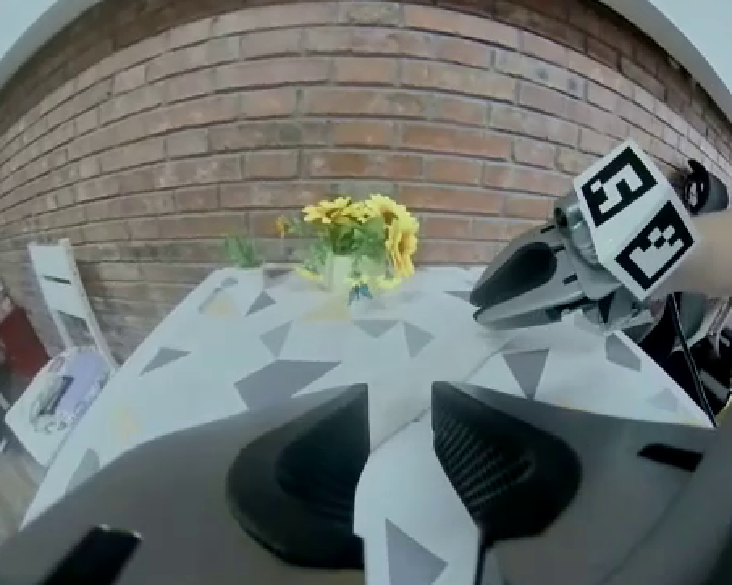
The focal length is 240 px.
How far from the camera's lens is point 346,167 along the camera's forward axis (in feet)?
1.431

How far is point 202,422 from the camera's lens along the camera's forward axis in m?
0.227

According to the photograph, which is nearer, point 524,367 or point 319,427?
point 319,427

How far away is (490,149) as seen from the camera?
1.319ft

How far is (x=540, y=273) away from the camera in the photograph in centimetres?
21.4

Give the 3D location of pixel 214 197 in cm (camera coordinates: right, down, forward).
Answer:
(-33.2, -19.4, 46.8)

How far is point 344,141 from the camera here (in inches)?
16.16

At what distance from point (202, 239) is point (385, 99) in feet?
1.630

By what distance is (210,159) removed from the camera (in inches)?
16.77

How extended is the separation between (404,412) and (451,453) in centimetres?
16.6

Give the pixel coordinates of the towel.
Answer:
(414,530)

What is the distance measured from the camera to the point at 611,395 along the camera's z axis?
20.9 cm

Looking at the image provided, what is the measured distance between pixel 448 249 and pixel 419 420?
1.280ft

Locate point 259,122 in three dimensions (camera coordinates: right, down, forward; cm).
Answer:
(-21.5, -31.8, 39.1)

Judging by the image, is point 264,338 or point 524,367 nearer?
point 524,367

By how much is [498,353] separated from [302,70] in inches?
22.78

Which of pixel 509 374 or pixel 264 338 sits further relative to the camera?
pixel 264 338

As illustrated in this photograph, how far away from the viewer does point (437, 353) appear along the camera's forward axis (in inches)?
12.38
